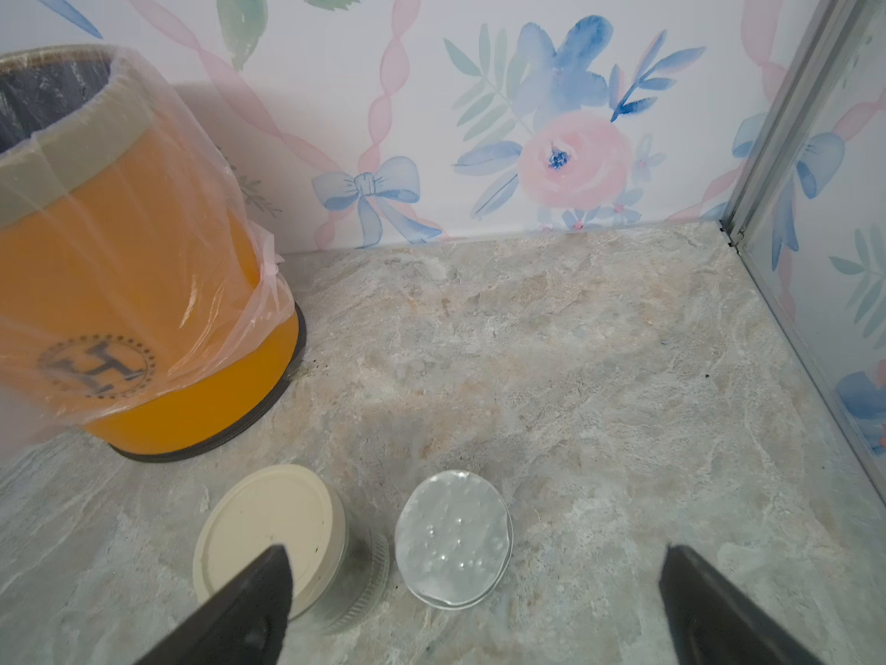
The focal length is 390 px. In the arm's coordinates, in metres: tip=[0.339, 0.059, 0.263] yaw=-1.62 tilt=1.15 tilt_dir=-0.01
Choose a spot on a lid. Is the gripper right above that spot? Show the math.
Lid: pixel (281, 506)
Spot straight below the gripper: (515, 649)
Offset right in the image ≈ -0.134 m
Offset up in the image ≈ 0.055 m
Image right, in the arm's axes = (cos(yaw), sin(yaw)) = (cos(-1.62), sin(-1.62)) = (-0.049, -0.999)
Image up, in the arm's axes = (-sin(yaw), cos(yaw)) = (0.999, -0.049)
Move = offset right · image right + offset up · image up = -0.134 · (-0.049, -0.999) + 0.055 · (0.999, -0.049) = (0.062, 0.131) m
Goal = tip + move = (0.339, 0.059) + (0.062, 0.131) = (0.401, 0.190) m
Distance to move = √(0.062² + 0.131²) = 0.145 m
Lined up (within 0.02 m)? 0.145 ≥ 0.02, so no
